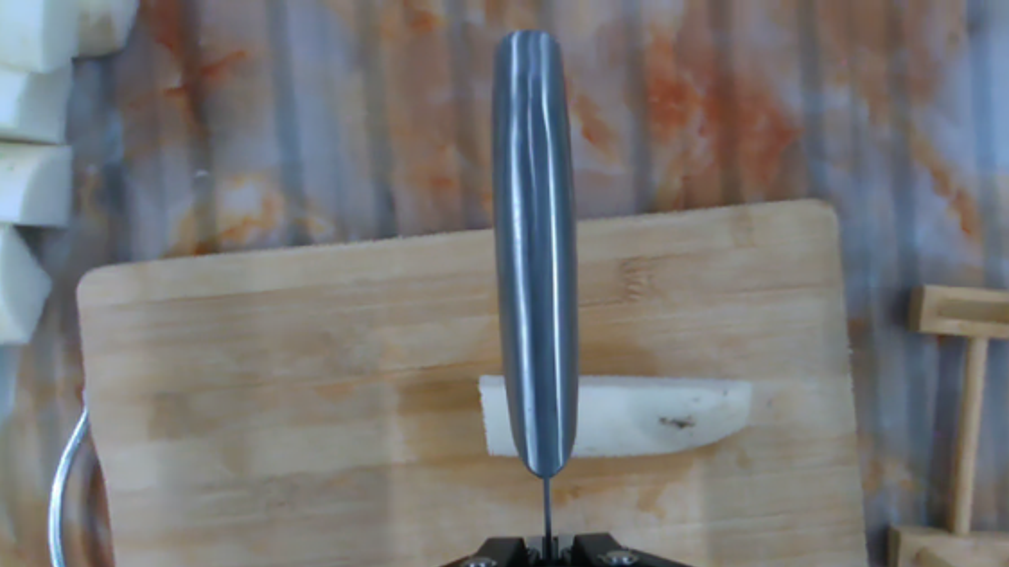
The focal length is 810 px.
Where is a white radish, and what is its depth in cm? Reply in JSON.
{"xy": [13, 280], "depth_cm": 34.1}
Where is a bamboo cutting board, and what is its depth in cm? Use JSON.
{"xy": [288, 361], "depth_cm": 35.8}
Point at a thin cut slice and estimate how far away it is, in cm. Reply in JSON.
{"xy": [24, 27], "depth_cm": 31.5}
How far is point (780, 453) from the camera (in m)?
0.365
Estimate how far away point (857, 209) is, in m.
0.381
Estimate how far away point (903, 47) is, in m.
0.379
